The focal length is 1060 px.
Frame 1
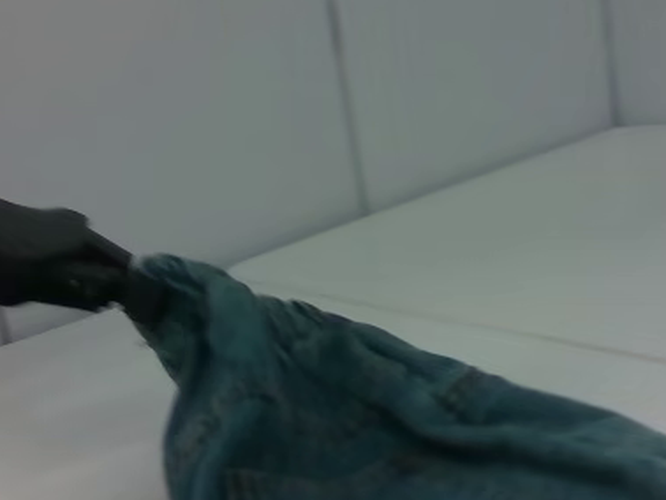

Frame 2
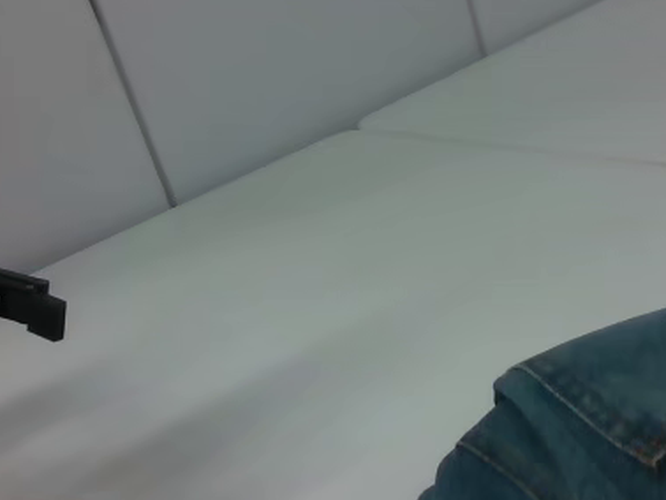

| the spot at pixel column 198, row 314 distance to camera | 71.8 centimetres |
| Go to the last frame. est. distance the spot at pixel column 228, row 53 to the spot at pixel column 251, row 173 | 11.5 centimetres |
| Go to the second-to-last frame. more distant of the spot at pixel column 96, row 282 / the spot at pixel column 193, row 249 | The spot at pixel column 193, row 249 |
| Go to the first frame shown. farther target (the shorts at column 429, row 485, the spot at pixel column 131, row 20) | The spot at pixel column 131, row 20 |
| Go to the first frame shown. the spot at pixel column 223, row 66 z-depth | 93.5 centimetres |
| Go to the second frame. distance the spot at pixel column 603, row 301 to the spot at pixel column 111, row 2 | 52.9 centimetres |
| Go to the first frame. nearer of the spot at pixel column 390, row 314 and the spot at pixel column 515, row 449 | The spot at pixel column 515, row 449 |
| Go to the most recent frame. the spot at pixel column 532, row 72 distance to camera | 102.7 centimetres |
